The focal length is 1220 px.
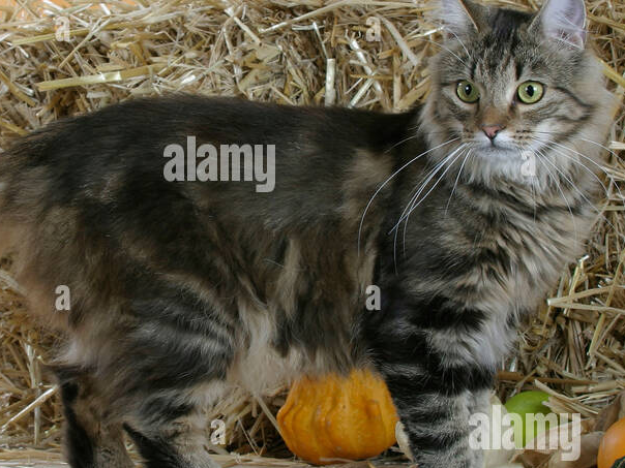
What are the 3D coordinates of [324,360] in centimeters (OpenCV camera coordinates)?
(2, 25, 244)

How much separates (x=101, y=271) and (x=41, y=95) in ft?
3.42

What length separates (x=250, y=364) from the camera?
2.41 m

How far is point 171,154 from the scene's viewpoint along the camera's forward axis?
232 centimetres

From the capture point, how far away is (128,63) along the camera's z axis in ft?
10.1

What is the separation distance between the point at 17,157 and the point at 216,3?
86 centimetres

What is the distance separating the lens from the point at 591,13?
2.84 metres

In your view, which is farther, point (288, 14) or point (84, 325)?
point (288, 14)

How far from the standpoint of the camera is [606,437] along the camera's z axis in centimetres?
245

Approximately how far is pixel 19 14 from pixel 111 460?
1406 millimetres

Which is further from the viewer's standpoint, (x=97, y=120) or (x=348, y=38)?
(x=348, y=38)

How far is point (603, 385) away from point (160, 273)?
110 centimetres

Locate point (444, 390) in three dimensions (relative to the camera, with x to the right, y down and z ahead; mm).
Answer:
(240, 286, 2261)

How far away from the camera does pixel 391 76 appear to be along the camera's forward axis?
295 centimetres

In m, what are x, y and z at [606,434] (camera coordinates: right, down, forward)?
(0.58, 0.39, 2.45)

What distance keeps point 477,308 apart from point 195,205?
562 mm

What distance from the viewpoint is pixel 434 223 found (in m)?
2.30

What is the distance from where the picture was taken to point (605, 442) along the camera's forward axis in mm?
2445

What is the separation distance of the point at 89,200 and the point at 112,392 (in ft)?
1.19

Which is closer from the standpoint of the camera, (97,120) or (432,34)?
(97,120)

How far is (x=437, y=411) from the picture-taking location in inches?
88.6
